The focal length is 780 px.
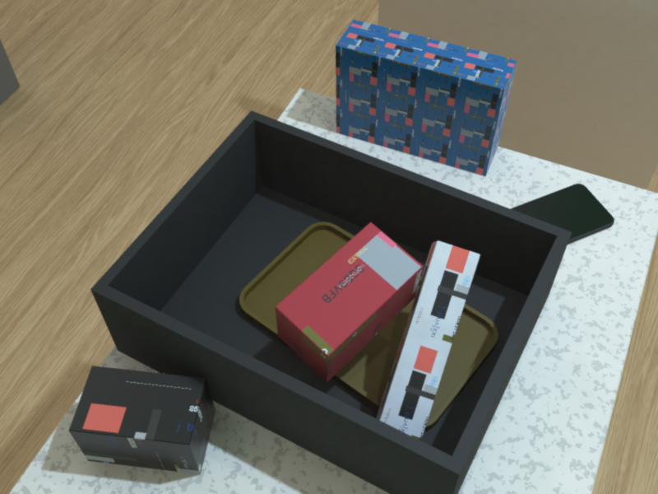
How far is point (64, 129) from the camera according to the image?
213.8cm

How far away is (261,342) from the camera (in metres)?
0.873

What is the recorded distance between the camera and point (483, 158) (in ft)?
3.304

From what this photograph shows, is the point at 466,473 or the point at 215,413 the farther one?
the point at 215,413

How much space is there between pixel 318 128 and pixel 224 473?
0.511 metres

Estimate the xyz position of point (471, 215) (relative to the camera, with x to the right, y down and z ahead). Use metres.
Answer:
(0.158, -0.035, 0.857)

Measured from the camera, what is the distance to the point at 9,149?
82.39 inches

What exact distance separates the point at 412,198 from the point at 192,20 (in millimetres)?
1760

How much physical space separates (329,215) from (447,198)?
0.186 meters

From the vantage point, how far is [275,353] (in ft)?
2.836

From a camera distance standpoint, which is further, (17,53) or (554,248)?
(17,53)

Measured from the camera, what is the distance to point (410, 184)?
2.856 feet

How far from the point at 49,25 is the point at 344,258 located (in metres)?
2.039

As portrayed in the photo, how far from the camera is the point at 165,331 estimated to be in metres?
0.758

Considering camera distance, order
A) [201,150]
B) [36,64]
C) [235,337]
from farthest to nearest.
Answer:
[36,64]
[201,150]
[235,337]

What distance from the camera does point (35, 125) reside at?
7.052ft

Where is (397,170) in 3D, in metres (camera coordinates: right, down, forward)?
(0.077, -0.086, 0.874)
